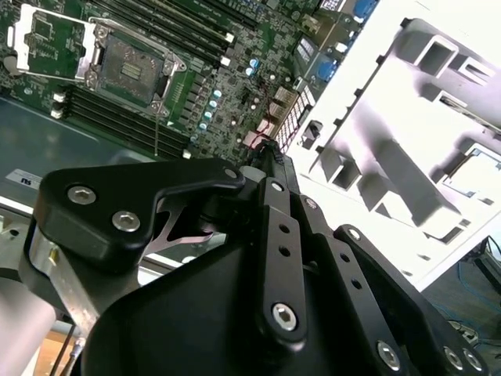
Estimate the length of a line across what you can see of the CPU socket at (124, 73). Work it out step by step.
True size ~ 7.5 cm
Opposite edges: (113, 99), (143, 36)
Size in pixels = sqrt((143 - 113)**2 + (99 - 36)**2) = 70 px
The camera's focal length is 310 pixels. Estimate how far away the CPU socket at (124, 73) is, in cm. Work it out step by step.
Depth = focal length * true size / size in pixels = 310 * 7.5 / 70 = 33.2 cm
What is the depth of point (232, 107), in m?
0.343
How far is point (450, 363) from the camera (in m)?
0.076
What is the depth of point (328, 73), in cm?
20.4
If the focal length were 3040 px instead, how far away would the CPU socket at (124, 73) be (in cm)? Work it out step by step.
Depth = focal length * true size / size in pixels = 3040 * 7.5 / 70 = 325.7 cm
